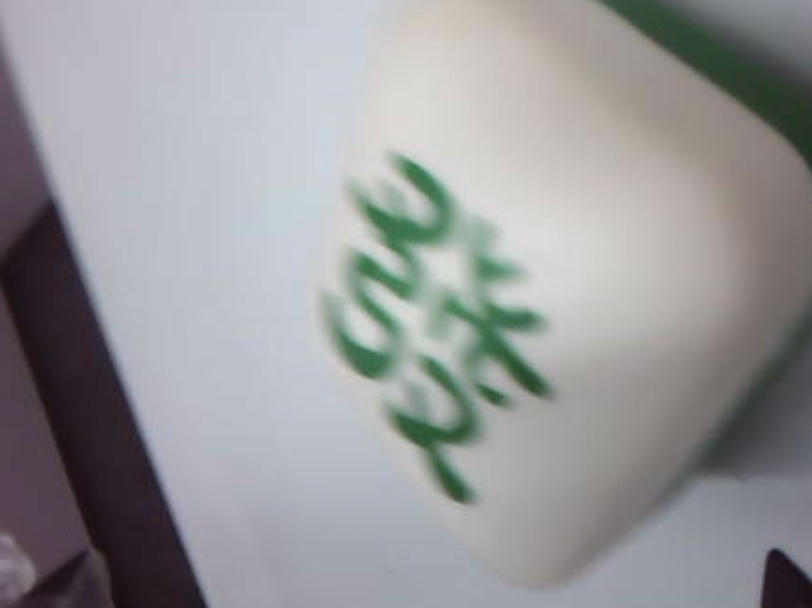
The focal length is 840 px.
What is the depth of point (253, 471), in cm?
37.4
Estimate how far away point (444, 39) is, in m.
0.133
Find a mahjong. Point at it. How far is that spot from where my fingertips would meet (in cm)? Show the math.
Where the fingertips would meet: at (430, 559), depth: about 9.6 cm
Mahjong: at (573, 271), depth: about 11.9 cm
Ahead = object depth - fingertip depth = 11.9 - 9.6 = 2.3 cm
Right of the fingertips: about 1.8 cm
Down from the fingertips: about -3.1 cm
Straight-line distance = sqrt(ahead^2 + right^2 + down^2) = sqrt(2.3^2 + 1.8^2 + (-3.1)^2) = 4.3 cm
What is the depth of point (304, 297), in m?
0.307
